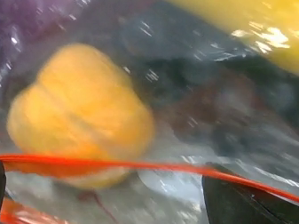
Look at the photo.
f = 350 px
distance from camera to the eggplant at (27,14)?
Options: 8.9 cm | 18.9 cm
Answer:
18.9 cm
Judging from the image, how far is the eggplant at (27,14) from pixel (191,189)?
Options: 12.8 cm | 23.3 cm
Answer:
12.8 cm
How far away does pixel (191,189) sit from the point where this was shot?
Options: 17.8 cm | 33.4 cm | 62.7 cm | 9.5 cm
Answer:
17.8 cm
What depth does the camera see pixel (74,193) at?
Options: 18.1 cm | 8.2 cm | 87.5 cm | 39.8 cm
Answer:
18.1 cm
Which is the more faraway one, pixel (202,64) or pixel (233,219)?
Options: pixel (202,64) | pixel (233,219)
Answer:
pixel (202,64)
